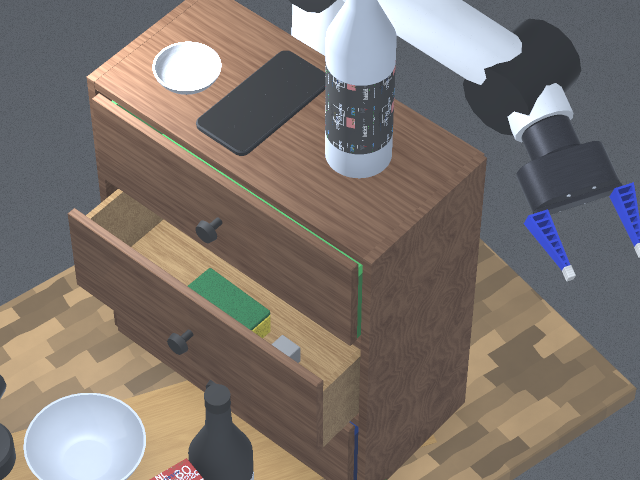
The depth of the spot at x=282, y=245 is 8.1 ft.
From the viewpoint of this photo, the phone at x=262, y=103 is 8.3 ft away.
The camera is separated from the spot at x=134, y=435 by 9.1 ft.
